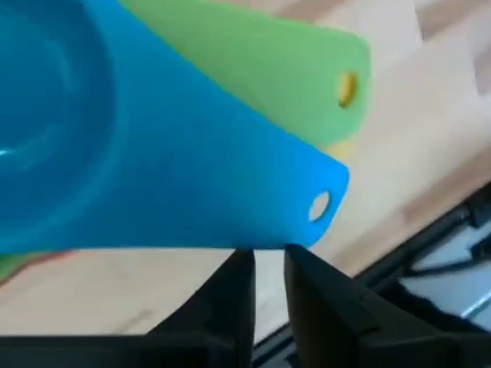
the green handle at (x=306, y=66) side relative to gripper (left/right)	right
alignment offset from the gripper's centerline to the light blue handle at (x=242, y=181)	left: 0.8 centimeters, up: 2.3 centimeters
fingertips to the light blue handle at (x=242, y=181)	2.5 centimeters
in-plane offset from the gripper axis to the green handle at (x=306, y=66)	right: 1.1 centimeters, up: 5.4 centimeters
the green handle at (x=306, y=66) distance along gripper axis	1.8 centimeters
